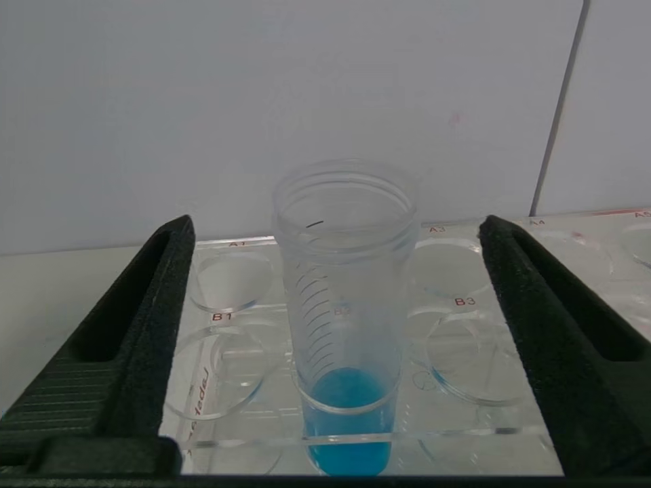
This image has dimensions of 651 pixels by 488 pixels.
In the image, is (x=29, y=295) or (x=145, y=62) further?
(x=29, y=295)

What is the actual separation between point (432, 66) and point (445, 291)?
0.398ft

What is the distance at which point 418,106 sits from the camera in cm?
24.8

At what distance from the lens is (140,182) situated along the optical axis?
0.28 m

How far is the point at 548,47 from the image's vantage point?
0.23 m

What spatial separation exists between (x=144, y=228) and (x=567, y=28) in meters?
0.28

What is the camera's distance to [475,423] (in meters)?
0.19

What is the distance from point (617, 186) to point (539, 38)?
0.399 feet

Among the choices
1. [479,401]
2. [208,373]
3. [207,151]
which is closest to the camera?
[479,401]

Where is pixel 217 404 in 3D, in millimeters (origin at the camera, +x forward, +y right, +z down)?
(204, -51, 76)

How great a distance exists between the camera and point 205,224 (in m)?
0.29

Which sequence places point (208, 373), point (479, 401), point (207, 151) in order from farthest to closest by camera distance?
point (207, 151) → point (208, 373) → point (479, 401)

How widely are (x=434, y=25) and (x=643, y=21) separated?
10.6cm

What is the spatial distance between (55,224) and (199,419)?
190 millimetres

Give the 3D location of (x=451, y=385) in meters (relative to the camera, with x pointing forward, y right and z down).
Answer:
(0.200, 0.056, 0.063)

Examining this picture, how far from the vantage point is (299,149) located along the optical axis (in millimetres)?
263

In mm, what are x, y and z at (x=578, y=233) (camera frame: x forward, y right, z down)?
(284, 160, -7)

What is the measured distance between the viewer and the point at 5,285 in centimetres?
27.9

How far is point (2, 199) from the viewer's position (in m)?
0.28

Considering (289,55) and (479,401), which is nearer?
(479,401)

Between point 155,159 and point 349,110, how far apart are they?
0.12 metres

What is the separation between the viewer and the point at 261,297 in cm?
24.8

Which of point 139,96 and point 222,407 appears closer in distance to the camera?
point 222,407
